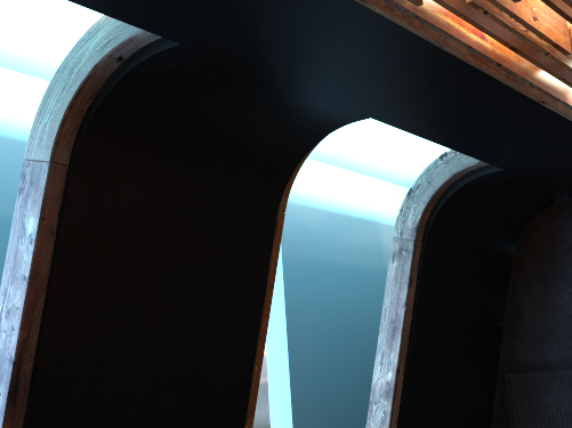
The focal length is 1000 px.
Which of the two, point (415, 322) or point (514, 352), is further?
point (514, 352)

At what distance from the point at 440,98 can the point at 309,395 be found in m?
3.34

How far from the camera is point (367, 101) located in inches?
198

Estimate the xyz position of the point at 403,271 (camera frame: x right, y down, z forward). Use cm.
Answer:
(81, 39, 698)

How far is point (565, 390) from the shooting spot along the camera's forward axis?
7886 mm

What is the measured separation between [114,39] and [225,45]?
1.54ft

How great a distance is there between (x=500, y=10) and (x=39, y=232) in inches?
83.3

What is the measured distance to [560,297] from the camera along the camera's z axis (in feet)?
26.3

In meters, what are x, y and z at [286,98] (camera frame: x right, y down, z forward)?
(0.00, -0.57, 4.89)

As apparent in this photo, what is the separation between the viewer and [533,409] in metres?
8.02

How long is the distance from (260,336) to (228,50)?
1989mm

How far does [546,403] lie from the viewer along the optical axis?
314 inches

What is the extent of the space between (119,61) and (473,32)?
149cm

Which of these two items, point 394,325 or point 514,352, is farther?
point 514,352

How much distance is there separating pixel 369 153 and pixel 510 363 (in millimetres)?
2034

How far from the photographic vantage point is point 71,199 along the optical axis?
437 centimetres

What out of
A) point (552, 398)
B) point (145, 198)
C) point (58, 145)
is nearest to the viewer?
point (58, 145)

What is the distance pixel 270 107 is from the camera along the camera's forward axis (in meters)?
4.96

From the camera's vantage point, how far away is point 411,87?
15.9 ft

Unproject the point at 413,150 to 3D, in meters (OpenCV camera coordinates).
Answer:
(1.05, -0.53, 8.20)

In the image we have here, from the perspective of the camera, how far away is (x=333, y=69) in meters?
4.51

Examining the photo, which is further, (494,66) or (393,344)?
(393,344)

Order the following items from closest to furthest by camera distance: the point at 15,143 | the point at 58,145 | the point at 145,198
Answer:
the point at 58,145 → the point at 145,198 → the point at 15,143
